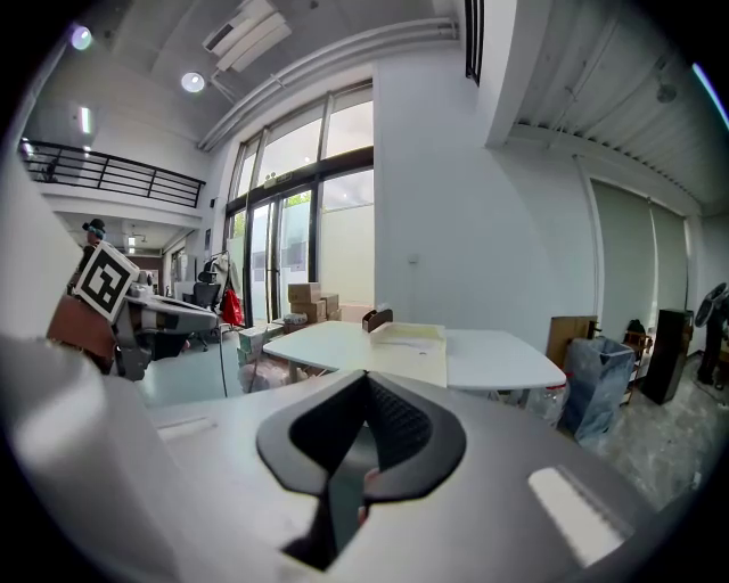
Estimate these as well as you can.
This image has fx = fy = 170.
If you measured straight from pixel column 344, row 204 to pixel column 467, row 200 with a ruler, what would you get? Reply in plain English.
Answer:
The segment joining pixel column 344, row 204 and pixel column 467, row 200 has a length of 1.5m.
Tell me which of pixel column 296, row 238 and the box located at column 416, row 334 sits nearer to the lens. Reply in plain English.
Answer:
Between pixel column 296, row 238 and the box located at column 416, row 334, the one more in the foreground is the box located at column 416, row 334.
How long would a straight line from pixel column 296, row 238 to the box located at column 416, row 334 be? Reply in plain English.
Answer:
Pixel column 296, row 238 and the box located at column 416, row 334 are 2.2m apart.
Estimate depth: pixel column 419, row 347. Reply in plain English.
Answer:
Along the camera's viewing axis, pixel column 419, row 347 is 0.7m out.
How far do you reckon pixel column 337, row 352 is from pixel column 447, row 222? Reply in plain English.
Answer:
The real-world distance between pixel column 337, row 352 and pixel column 447, row 222 is approximately 1.4m.
